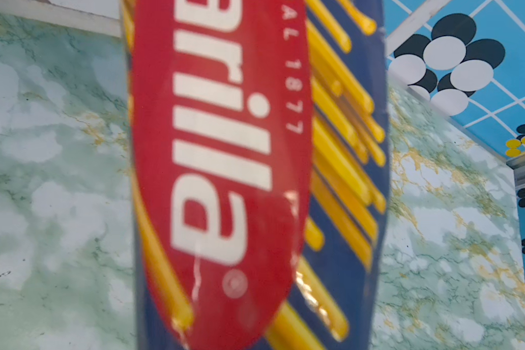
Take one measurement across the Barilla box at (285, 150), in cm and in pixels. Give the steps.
True span: about 4.9 cm
Opposite edges: (133, 157), (386, 146)
Span in the image = sqrt((386 - 133)^2 + (157 - 146)^2) = 253 px
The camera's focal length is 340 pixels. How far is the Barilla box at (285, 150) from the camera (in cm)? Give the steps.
Depth = focal length * true span / span in the image = 340 * 4.9 / 253 = 6.6 cm
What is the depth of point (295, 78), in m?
0.064
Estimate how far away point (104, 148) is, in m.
0.294
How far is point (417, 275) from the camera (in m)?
0.388
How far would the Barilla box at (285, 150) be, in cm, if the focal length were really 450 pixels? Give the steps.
Depth = focal length * true span / span in the image = 450 * 4.9 / 253 = 8.7 cm
